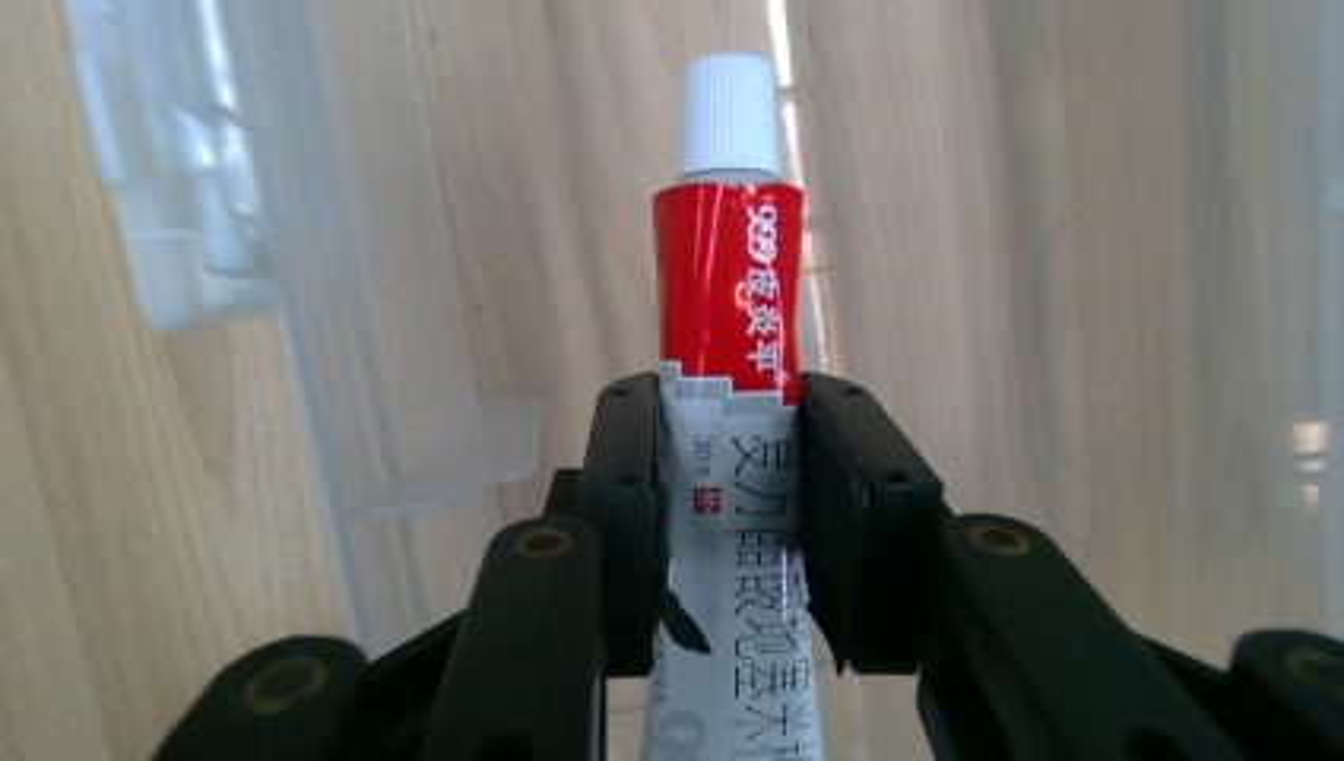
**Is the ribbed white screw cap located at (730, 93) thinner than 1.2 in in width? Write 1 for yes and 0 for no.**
1

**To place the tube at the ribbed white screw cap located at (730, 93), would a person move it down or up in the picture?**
up

